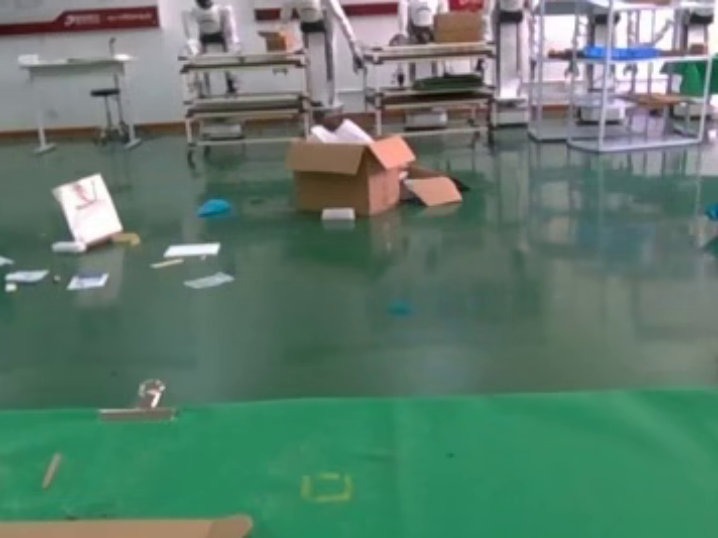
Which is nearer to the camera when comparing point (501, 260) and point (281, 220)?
point (501, 260)

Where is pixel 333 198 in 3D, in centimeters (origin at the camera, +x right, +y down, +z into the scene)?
(-14.0, -39.3, 442.1)

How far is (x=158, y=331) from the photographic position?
121.65 inches

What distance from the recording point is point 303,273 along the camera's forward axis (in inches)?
144.81

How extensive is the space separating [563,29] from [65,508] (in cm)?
627.9

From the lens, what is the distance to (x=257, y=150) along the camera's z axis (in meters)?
6.249

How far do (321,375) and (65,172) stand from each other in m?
3.796

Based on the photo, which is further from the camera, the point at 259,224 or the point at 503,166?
the point at 503,166

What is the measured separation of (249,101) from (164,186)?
1.278m

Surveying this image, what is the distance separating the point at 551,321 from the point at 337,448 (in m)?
2.492

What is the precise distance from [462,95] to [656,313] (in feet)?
11.177

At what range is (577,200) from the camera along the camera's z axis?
4.731 metres

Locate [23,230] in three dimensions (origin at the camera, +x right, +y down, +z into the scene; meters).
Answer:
(-1.894, -0.216, 4.467)

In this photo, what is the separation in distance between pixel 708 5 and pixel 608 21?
2.500ft

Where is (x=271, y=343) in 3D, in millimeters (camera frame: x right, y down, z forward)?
(-327, 278, 2957)

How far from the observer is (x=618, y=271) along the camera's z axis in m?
3.540

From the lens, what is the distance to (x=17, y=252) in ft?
13.332

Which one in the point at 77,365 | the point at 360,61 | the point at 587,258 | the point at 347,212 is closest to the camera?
the point at 77,365

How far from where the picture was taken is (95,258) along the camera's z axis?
398.7 cm

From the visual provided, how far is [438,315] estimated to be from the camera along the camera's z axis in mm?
3156

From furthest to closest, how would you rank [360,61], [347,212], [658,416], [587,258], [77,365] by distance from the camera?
[360,61] > [347,212] > [587,258] > [77,365] > [658,416]

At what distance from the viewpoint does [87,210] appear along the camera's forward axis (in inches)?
158.35

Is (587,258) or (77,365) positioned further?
(587,258)
